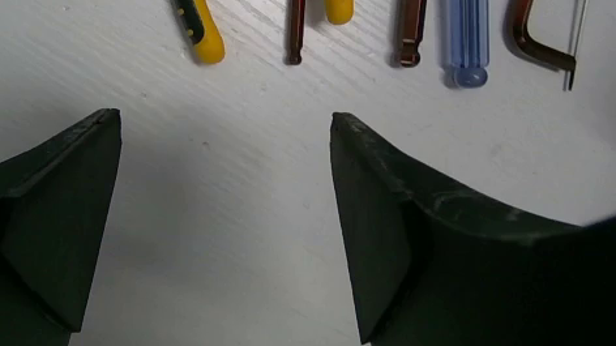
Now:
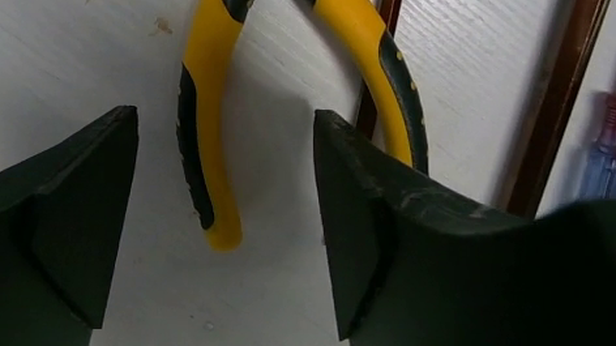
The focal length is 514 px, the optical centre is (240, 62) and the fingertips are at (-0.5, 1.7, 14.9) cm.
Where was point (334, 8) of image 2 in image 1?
out of view
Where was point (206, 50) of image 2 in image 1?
out of view
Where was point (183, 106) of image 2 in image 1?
out of view
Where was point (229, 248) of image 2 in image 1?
[216, 62]
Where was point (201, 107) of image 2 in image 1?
out of view
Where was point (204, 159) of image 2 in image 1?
out of view
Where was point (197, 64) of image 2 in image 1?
out of view
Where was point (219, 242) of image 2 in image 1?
[208, 54]
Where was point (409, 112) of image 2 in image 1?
out of view
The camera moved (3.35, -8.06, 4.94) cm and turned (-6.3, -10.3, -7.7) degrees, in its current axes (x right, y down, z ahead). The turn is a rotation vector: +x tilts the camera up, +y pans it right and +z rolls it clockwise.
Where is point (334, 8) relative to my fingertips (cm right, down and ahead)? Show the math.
In image 1: out of view, so can't triangulate
Estimated depth: about 14.0 cm
Right of the camera = (x - centre x) * depth / focal length = (334 - 240) * 14.0 / 514 = 2.6 cm
Down from the camera = (y - centre y) * depth / focal length = (8 - 62) * 14.0 / 514 = -1.5 cm
Offset = (right, down, depth) - fingertips = (2.6, -1.5, 14.0) - (-0.5, 1.7, 14.9) = (3.1, -3.2, -0.9) cm
Between the fingers? no
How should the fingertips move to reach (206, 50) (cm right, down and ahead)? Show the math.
In image 1: out of view, so can't triangulate
Estimated depth: about 14.7 cm
Right of the camera = (x - centre x) * depth / focal length = (206 - 240) * 14.7 / 514 = -1.0 cm
Down from the camera = (y - centre y) * depth / focal length = (50 - 62) * 14.7 / 514 = -0.3 cm
Offset = (right, down, depth) - fingertips = (-1.0, -0.3, 14.7) - (-0.5, 1.7, 14.9) = (-0.5, -2.0, -0.2) cm
Between the fingers? maybe
